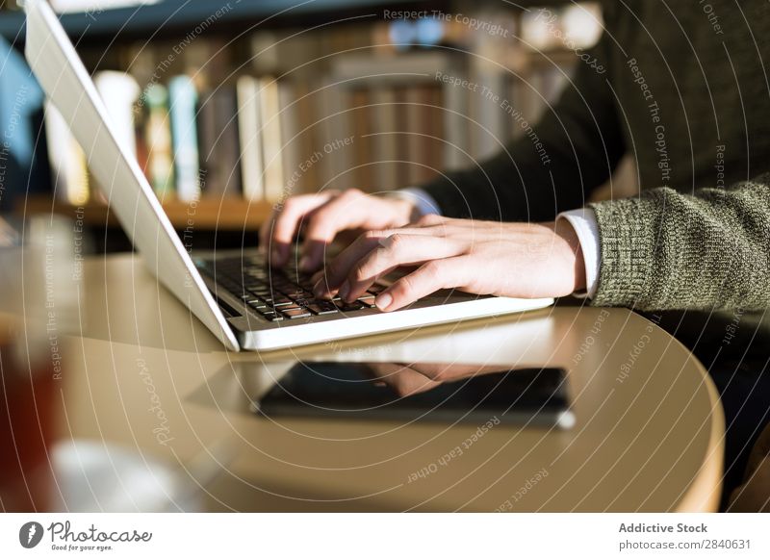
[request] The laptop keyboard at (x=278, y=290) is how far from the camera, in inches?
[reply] 23.3 inches
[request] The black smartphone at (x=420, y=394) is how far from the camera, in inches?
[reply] 18.2 inches
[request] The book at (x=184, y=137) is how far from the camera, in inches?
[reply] 51.3 inches
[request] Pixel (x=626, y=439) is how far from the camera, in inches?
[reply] 16.7 inches
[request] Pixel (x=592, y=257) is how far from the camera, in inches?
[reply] 21.3 inches
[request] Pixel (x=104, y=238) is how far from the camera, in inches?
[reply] 54.8 inches
